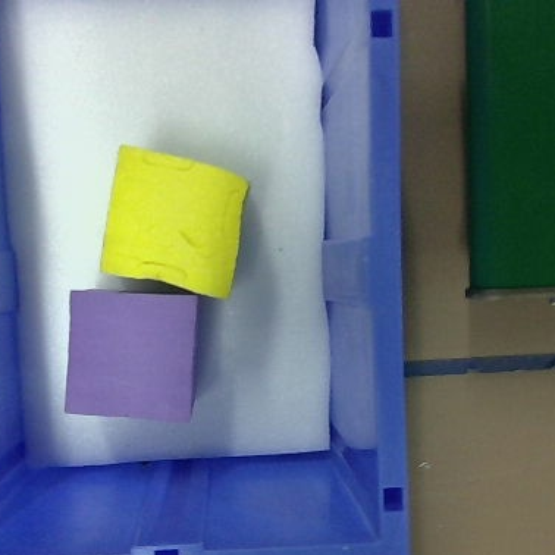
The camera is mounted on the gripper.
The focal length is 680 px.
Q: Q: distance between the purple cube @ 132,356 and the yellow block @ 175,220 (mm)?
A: 65 millimeters
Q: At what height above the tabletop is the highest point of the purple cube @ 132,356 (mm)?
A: 93 millimeters
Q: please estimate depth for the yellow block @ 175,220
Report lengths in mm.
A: 308 millimeters
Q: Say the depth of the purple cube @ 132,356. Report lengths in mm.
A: 313 millimeters
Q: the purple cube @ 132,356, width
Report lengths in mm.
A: 57 millimeters
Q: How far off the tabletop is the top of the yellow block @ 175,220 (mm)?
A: 91 millimeters
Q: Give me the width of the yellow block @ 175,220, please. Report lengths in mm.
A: 60 millimeters
